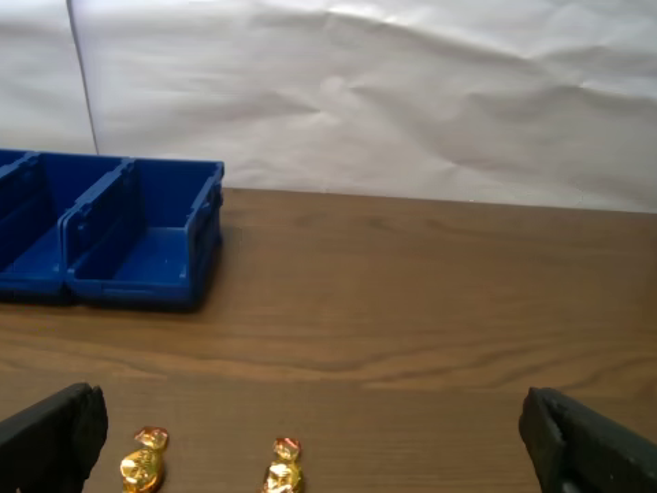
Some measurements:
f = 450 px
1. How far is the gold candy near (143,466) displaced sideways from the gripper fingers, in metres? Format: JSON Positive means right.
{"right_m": -0.097}
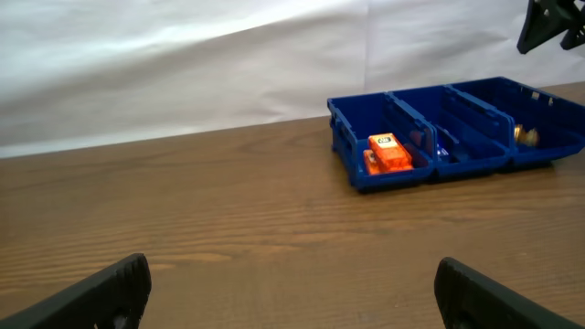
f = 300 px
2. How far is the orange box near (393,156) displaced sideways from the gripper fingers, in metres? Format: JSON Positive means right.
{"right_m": 0.120}
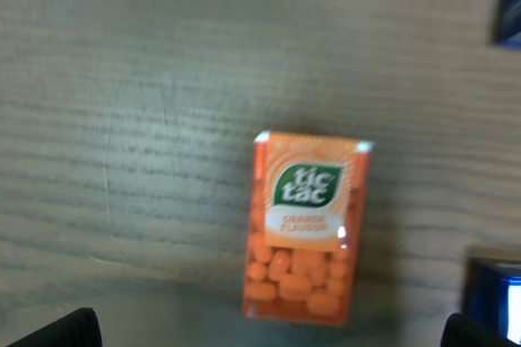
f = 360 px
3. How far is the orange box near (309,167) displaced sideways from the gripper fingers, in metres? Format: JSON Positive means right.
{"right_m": 0.012}
